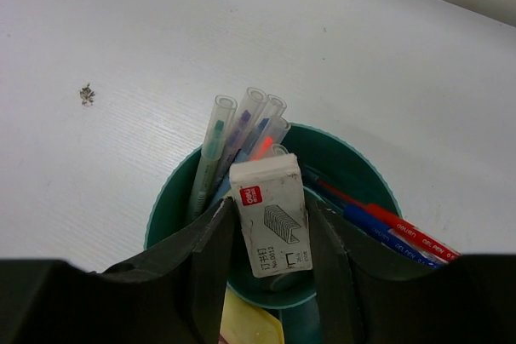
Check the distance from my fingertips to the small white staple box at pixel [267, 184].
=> about 1.8 cm
